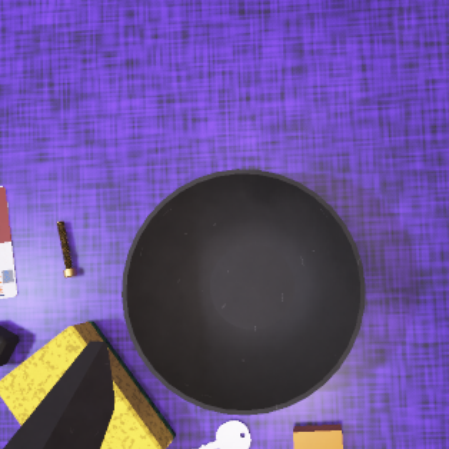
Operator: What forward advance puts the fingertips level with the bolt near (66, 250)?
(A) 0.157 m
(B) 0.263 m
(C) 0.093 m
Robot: (B) 0.263 m
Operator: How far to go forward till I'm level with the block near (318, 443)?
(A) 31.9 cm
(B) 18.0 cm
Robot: (B) 18.0 cm
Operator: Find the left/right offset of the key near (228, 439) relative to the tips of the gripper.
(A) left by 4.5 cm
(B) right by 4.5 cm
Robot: (A) left by 4.5 cm
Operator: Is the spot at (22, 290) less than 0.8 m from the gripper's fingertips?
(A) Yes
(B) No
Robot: (A) Yes
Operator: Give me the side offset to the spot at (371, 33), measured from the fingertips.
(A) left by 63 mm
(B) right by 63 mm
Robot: (B) right by 63 mm
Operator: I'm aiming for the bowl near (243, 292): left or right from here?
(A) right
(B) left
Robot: (B) left
